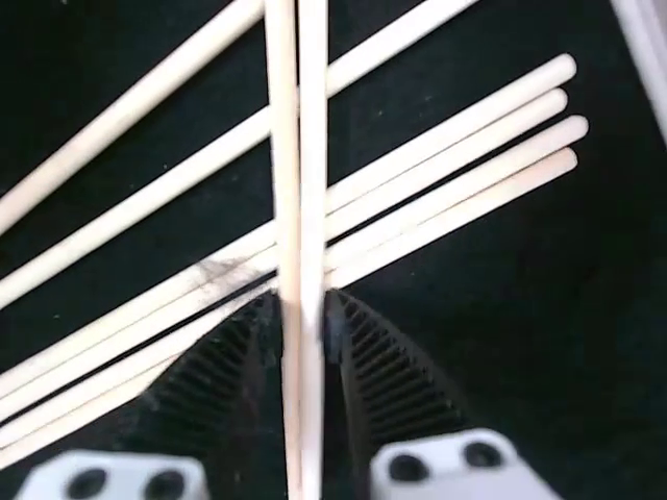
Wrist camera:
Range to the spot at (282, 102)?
Approximately 11.2 centimeters.
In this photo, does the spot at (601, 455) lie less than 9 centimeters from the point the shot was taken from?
No.
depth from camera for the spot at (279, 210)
Approximately 12.2 centimeters.
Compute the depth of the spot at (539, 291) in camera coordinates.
Approximately 13.2 centimeters.
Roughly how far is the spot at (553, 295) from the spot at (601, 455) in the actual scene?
Approximately 6.4 centimeters.
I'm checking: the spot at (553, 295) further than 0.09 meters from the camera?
Yes.
